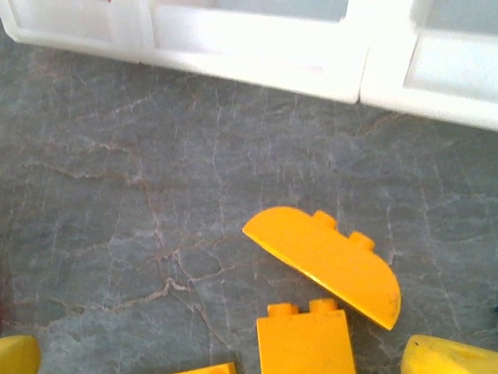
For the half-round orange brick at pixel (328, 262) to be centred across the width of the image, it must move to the left.
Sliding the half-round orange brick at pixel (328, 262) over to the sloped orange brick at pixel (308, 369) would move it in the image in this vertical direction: down.
